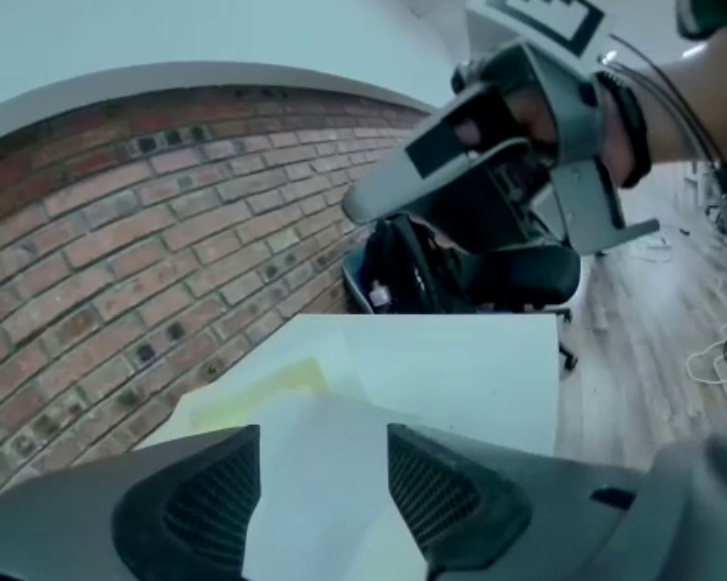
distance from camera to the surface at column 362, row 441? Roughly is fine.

~25 cm.

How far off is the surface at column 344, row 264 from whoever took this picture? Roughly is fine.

~87 cm.

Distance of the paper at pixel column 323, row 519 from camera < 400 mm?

Yes.

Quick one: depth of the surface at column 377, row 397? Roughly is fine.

~32 cm.

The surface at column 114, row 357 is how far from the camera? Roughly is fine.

~32 cm.

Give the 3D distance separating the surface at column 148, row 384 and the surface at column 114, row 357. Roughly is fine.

~9 cm.

